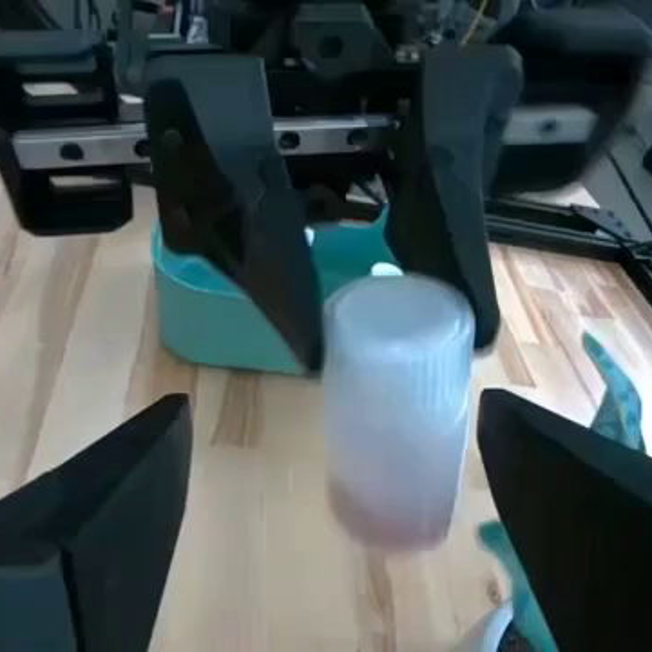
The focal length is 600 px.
measured fingertip distance to the bottle: 0.011 metres
